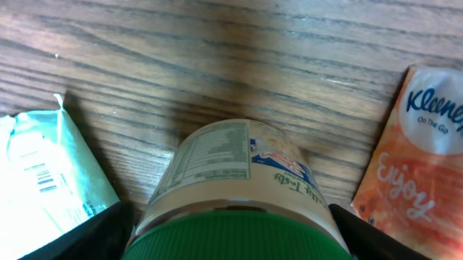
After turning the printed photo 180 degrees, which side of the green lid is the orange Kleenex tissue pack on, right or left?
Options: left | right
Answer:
left
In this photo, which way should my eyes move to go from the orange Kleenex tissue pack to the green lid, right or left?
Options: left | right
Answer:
left
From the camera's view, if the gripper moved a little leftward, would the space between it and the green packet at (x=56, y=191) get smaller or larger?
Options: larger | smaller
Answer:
smaller
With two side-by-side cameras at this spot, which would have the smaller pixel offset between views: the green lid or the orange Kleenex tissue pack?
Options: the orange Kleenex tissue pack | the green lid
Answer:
the orange Kleenex tissue pack
